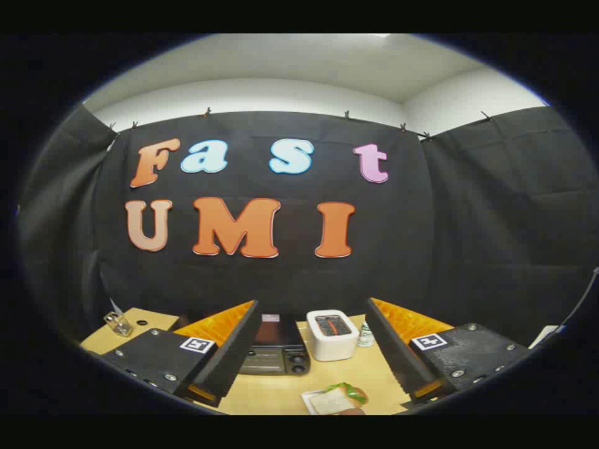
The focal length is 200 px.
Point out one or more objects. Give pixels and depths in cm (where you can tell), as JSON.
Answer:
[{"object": "small bottle", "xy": [366, 336], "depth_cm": 52.1}, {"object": "dark toaster oven", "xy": [276, 355], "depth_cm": 37.4}, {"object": "white pop-up toaster", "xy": [332, 333], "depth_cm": 49.2}, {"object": "food", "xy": [338, 399]}, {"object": "wooden table", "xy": [276, 393]}, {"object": "clear glass", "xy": [118, 323]}]

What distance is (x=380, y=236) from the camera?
0.882m

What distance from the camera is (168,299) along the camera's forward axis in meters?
0.737

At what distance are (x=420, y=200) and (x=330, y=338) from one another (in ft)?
2.899

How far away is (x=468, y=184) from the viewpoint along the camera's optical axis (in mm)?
726

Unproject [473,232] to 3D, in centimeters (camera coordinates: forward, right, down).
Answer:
(68.9, 79.9, 3.4)

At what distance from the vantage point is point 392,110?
161.3 cm

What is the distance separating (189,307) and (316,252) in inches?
25.44

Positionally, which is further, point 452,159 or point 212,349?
point 452,159

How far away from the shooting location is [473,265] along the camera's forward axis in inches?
25.75

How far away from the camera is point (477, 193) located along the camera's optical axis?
2.229ft

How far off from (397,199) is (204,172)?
907 millimetres

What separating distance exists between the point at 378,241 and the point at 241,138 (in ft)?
2.701

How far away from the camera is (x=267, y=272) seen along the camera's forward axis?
2.642 feet

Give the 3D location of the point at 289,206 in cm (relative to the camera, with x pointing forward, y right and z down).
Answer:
(83.3, -4.0, -8.7)

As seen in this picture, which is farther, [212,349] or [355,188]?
[355,188]

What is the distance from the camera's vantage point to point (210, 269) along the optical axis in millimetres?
774
